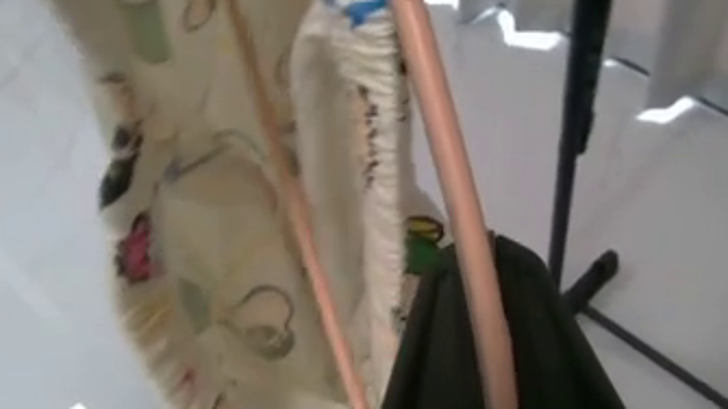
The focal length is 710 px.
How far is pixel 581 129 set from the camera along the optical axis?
864mm

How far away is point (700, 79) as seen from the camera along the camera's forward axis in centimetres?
148.1

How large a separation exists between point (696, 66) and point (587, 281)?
554mm

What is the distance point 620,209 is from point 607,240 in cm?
8.2

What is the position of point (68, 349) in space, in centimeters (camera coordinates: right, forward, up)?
(-55.6, 135.0, -27.6)

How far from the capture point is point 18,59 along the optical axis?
194.3 cm

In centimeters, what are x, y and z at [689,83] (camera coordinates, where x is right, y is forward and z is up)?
(70.7, 148.9, 26.1)

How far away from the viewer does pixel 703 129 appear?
148.7 cm

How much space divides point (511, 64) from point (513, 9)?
5.32 inches

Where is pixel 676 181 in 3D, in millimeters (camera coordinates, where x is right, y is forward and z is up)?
(652, 1416, 48)

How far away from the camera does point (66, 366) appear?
132.5 cm

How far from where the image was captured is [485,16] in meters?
1.801

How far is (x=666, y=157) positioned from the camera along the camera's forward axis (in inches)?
57.48

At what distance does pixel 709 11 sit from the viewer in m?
1.361

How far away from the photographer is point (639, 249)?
1.332m
